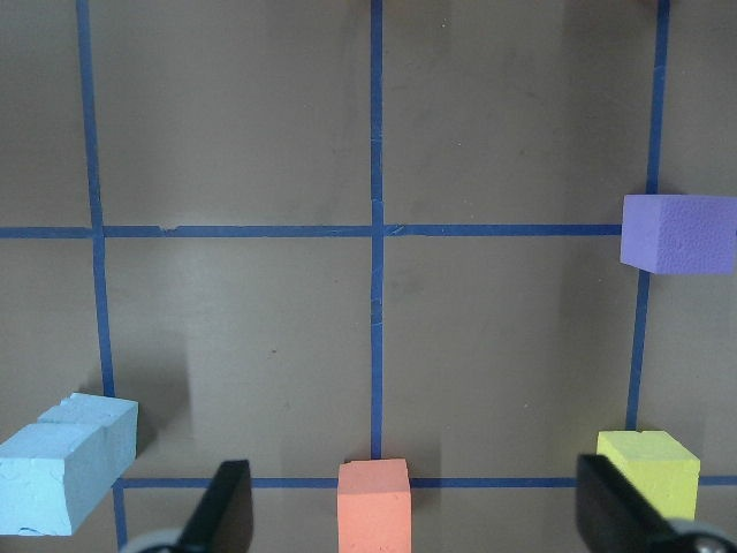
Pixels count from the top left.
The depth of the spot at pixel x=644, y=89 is 45.0 centimetres.
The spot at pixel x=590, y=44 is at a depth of 44.4 centimetres.
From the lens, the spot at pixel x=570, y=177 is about 46.2 centimetres away.
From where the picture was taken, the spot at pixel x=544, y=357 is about 48.9 centimetres away.
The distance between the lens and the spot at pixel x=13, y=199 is 46.6 centimetres.
